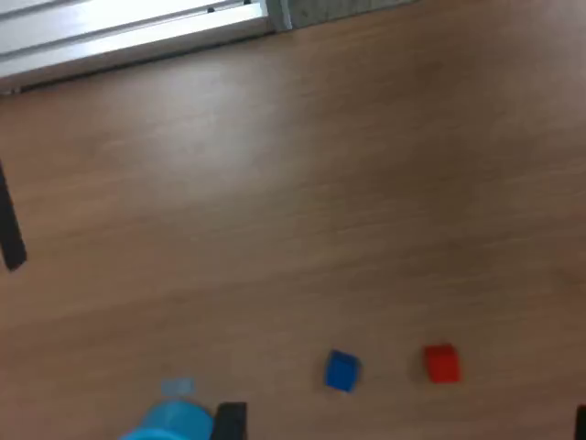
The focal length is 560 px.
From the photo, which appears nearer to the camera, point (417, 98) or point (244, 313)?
point (417, 98)

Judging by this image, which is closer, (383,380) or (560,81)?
(560,81)

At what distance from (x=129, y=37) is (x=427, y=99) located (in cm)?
25.5

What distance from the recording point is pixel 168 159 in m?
0.52

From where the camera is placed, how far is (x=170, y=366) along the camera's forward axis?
1.783 feet

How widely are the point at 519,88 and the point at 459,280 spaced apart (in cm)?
17.7

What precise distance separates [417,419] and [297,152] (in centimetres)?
27.6

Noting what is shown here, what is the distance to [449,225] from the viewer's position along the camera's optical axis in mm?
509

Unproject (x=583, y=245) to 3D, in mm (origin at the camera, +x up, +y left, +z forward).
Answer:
(-21, -259, 503)

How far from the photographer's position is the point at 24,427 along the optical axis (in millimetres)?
562

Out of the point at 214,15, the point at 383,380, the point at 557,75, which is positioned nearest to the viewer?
the point at 214,15

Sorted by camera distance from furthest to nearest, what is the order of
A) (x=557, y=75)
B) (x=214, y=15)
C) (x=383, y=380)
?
1. (x=383, y=380)
2. (x=557, y=75)
3. (x=214, y=15)

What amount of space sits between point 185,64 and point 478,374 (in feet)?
1.28

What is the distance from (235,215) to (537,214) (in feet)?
0.89

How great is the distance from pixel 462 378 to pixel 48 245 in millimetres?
409

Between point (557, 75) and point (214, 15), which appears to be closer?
point (214, 15)

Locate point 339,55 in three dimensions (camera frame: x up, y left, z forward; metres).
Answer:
(0.147, -0.042, 0.497)

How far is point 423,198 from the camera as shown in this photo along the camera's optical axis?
1.664ft

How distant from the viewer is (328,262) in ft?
1.71

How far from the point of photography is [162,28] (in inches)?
17.43

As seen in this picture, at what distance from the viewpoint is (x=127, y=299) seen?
1.765 feet

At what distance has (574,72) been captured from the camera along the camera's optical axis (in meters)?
0.48

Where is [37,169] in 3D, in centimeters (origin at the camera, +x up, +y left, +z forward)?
(4.9, 23.7, 52.7)
